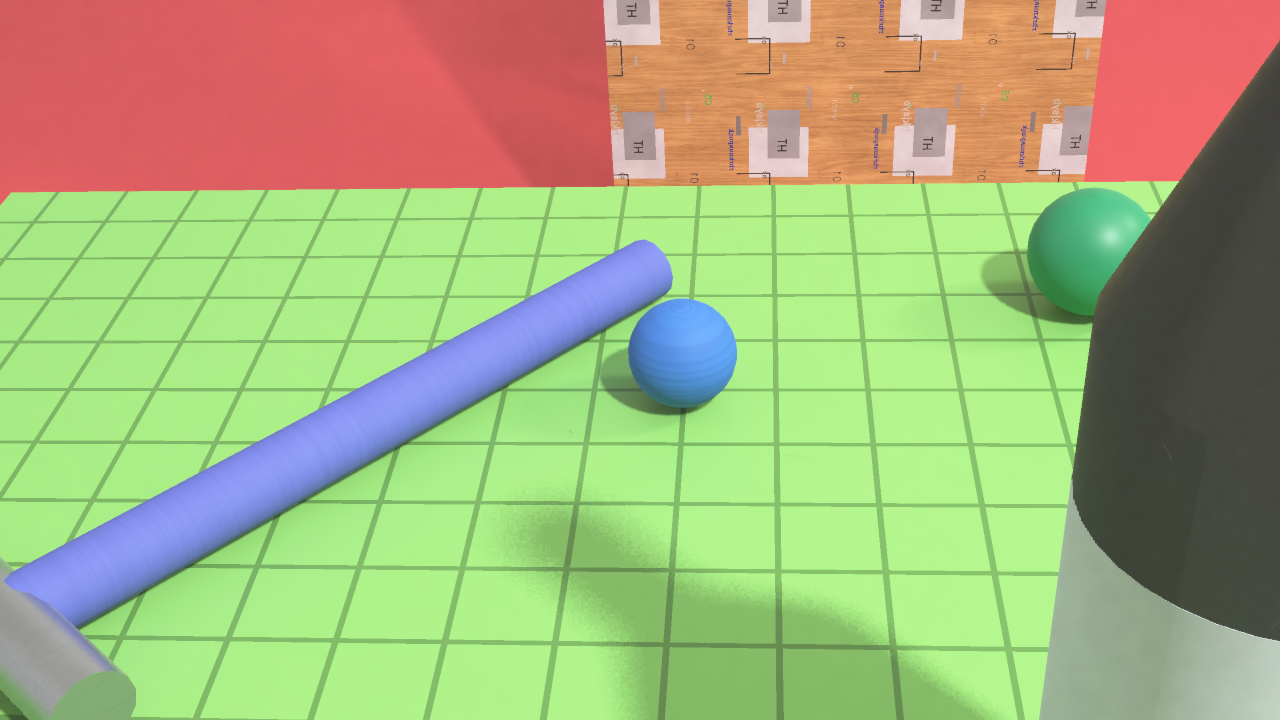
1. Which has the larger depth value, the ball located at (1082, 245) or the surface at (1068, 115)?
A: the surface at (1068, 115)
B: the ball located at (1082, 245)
A
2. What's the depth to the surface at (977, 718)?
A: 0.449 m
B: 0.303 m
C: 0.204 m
A
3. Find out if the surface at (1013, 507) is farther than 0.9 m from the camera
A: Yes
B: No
B
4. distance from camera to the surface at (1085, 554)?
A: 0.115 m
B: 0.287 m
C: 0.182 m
B
